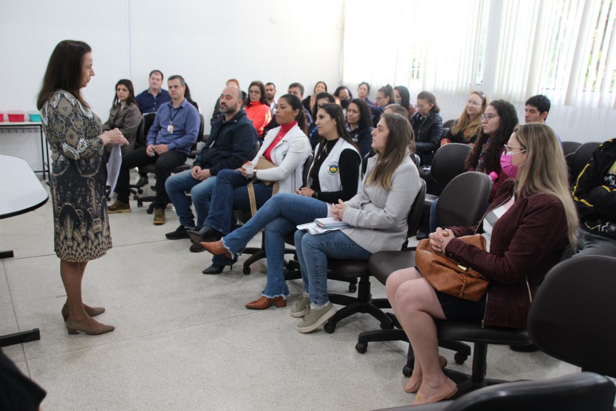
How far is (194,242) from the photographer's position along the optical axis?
13.3ft

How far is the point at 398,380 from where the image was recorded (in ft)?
7.47

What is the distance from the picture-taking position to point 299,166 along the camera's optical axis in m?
3.59

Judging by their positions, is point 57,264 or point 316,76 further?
point 316,76

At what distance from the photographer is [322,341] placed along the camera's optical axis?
2627 millimetres

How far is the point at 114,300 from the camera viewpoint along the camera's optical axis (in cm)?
303

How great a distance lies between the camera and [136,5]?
6.95 meters

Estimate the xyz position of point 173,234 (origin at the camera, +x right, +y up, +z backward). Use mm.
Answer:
(-1183, -259, -4312)

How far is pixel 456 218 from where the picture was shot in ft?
8.46

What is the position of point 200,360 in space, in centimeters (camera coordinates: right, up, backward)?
(-53, -76, -240)

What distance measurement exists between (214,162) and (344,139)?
1.41 meters

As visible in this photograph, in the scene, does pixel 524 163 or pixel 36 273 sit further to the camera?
pixel 36 273

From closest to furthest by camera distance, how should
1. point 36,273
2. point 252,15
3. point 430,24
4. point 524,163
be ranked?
point 524,163 → point 36,273 → point 430,24 → point 252,15

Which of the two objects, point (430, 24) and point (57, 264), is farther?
point (430, 24)

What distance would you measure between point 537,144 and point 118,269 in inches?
113

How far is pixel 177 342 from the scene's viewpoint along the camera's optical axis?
8.40ft

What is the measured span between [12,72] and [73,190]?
16.6ft

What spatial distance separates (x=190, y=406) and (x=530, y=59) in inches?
186

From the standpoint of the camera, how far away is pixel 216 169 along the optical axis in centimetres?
406

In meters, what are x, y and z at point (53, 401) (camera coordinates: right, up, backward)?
(-1.06, -0.82, -2.04)

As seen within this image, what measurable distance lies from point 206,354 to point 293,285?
1049 mm

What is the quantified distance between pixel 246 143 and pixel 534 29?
3248mm

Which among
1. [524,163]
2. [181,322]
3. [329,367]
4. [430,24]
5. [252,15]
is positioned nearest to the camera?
[524,163]
